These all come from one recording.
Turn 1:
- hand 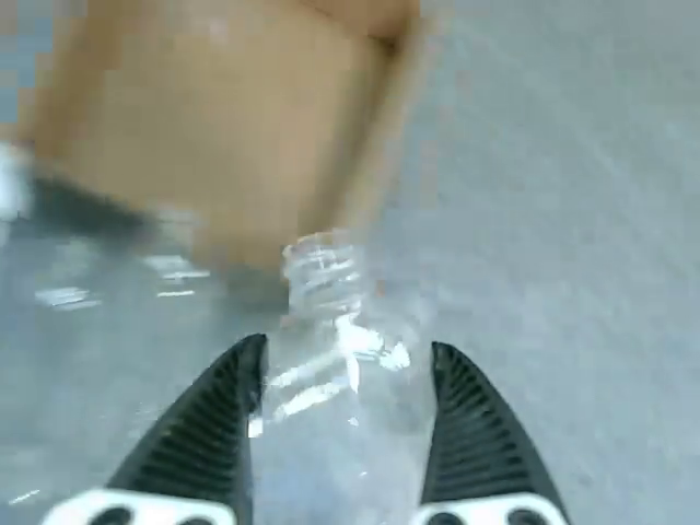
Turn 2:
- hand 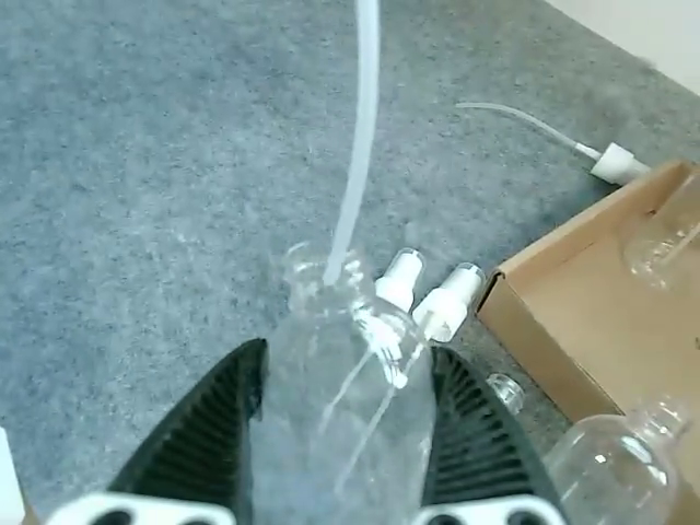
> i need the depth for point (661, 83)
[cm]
Its depth is about 38.9 cm.
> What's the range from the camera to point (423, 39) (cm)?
About 39.6 cm from the camera.
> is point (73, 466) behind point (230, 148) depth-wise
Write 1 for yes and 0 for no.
0
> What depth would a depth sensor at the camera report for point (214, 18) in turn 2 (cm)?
That's 39.1 cm.
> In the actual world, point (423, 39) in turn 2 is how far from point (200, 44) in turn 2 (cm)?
Straight line: 17.3 cm.
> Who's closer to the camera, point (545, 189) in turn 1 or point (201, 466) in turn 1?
Should be point (201, 466) in turn 1.
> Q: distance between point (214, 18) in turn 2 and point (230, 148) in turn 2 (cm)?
Around 14.7 cm, point to point.
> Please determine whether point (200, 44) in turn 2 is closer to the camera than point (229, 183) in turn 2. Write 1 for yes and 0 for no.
0
